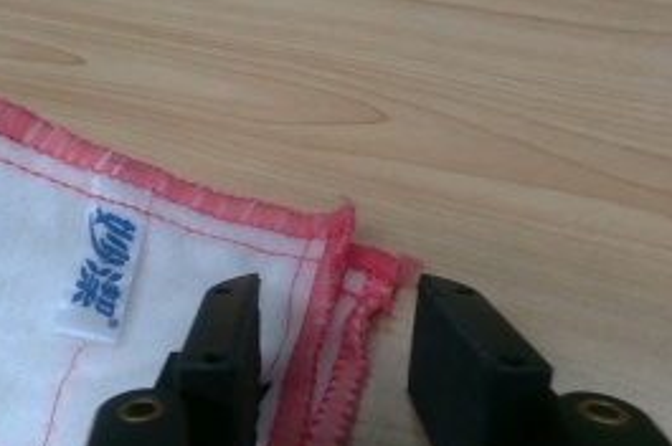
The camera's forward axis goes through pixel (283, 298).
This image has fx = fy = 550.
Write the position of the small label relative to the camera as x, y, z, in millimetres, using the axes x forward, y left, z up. 101, 35, -3
